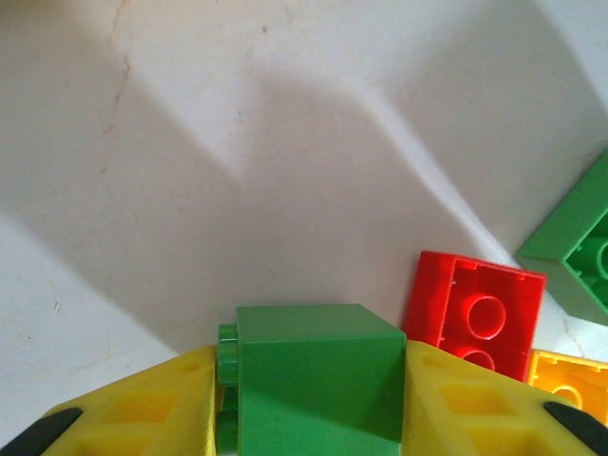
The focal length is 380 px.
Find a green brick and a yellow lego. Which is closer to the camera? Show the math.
Green brick: at (321, 368), depth ≈ 8.1 cm
Yellow lego: at (577, 379), depth ≈ 11.6 cm
Depths: 8.1 < 11.6
Answer: green brick
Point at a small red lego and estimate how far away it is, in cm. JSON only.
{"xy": [473, 308], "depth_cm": 11.0}
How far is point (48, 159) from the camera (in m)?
0.106
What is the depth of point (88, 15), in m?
0.108
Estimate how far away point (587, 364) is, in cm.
11.3
